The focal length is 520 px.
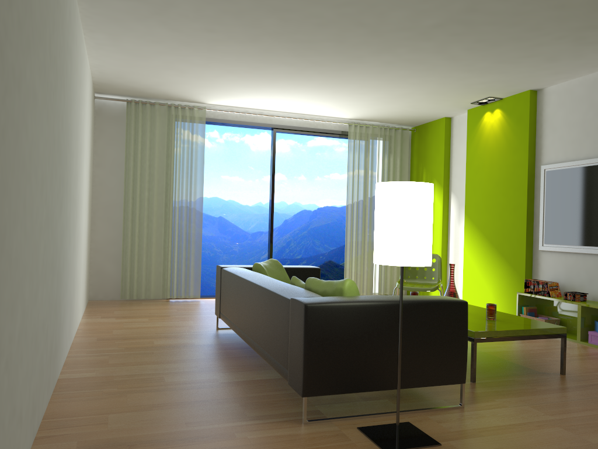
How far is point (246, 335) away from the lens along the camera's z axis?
151 inches

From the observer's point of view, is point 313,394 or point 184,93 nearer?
point 313,394

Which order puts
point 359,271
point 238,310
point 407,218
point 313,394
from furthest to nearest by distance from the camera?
point 359,271 > point 238,310 > point 313,394 > point 407,218

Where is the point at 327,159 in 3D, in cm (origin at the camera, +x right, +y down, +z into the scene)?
(77, -173, 1378)

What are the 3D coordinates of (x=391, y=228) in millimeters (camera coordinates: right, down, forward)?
(436, 21, 2440)

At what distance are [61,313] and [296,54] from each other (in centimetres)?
303

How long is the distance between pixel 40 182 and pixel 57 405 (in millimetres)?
1295

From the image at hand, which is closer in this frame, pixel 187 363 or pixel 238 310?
pixel 187 363

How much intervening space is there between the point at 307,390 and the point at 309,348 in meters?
0.22

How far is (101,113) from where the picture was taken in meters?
6.67

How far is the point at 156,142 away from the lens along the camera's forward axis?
22.2 ft

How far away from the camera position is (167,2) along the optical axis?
3.79m

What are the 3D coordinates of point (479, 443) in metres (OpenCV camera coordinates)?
(0.87, 1.05, 2.50)

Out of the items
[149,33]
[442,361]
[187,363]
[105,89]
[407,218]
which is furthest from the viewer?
[105,89]

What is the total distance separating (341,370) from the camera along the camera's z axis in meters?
2.72

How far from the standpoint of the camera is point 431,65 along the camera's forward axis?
5.08 m

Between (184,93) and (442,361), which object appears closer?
(442,361)

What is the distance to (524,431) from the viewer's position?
8.75ft

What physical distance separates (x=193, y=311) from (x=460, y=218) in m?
3.76

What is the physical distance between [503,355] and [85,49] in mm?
4583

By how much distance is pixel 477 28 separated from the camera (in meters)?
4.12

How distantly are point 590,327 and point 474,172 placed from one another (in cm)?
247

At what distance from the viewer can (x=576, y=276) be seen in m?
5.28
